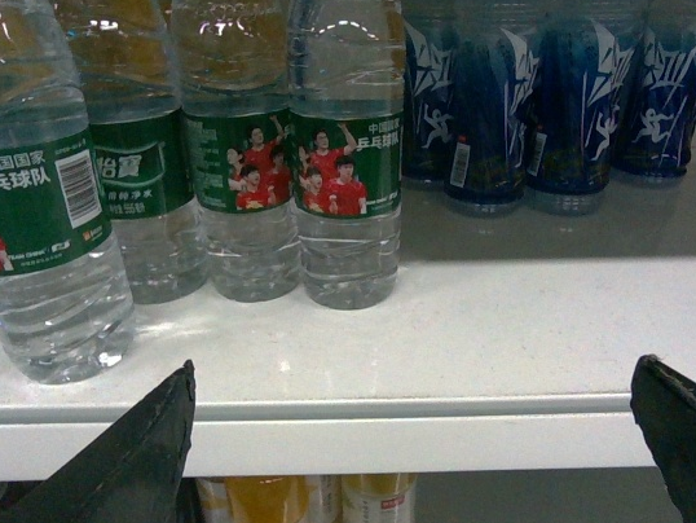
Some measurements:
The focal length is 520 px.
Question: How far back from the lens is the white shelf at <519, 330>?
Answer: 29.7 centimeters

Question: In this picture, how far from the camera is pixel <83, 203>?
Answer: 23.5 centimeters

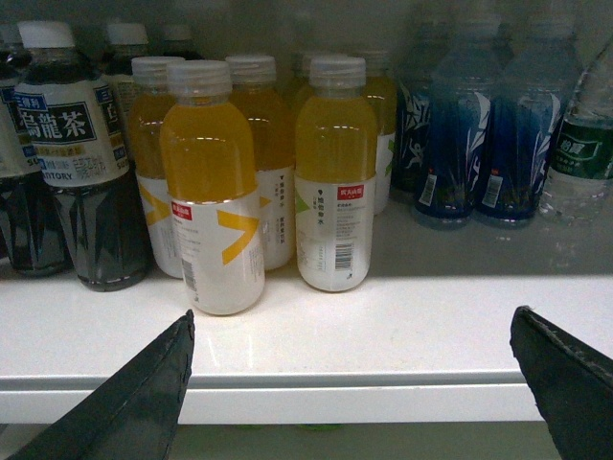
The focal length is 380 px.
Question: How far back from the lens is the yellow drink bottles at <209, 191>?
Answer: 25.6 centimeters

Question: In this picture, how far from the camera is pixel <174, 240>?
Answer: 32.6 centimeters

